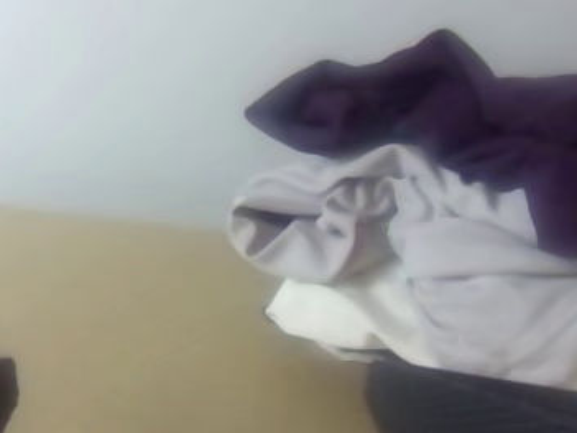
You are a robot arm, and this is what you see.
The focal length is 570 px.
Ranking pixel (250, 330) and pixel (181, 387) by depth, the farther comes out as pixel (250, 330).
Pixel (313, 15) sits 61.2 centimeters from the camera.
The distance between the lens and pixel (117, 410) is 29.3 centimeters.
